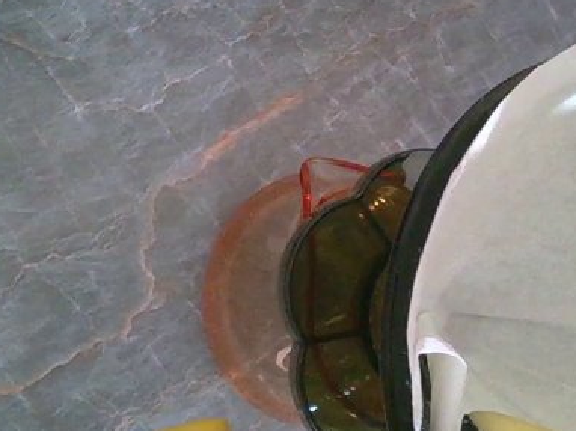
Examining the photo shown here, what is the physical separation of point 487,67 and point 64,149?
203 mm

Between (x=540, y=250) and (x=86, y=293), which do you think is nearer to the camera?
(x=540, y=250)

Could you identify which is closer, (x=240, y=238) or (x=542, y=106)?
(x=542, y=106)

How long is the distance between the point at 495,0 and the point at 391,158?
0.177m

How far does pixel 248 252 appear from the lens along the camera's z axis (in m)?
0.246

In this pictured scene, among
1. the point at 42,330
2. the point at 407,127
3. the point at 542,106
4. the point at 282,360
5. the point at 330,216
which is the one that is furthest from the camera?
the point at 407,127

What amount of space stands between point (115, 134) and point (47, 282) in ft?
0.202

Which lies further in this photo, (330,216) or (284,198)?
(284,198)

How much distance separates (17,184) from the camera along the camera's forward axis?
0.226 meters

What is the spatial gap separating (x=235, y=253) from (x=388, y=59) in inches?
4.62

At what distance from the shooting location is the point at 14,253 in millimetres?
224

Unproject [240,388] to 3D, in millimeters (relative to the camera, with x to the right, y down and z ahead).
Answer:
(-19, 69, 239)

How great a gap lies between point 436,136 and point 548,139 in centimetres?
17.4

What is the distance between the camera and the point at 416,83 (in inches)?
11.09

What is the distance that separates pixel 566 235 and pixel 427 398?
6.8 cm

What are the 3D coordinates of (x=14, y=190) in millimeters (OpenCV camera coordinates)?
(-100, -9, 226)

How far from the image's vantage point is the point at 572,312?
0.138m

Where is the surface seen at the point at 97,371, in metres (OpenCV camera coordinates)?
(-0.071, 0.059, 0.228)

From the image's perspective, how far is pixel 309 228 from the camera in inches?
6.39

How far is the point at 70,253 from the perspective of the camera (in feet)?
0.752

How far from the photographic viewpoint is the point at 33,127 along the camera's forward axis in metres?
0.230

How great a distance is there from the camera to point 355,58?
27.3cm

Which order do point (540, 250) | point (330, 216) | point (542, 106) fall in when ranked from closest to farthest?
point (542, 106), point (540, 250), point (330, 216)
